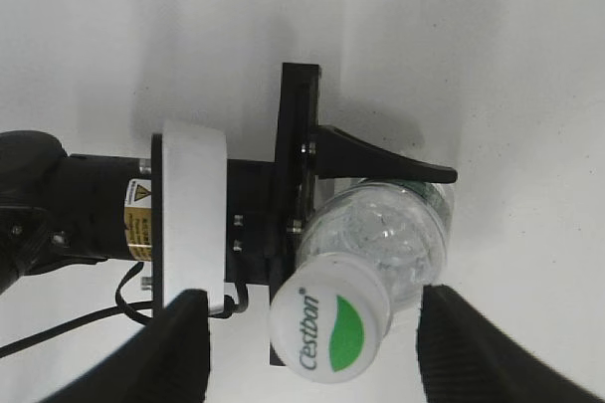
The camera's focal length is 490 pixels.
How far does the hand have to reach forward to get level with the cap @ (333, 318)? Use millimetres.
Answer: 16mm.
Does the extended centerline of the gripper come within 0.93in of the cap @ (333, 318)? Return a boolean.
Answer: True
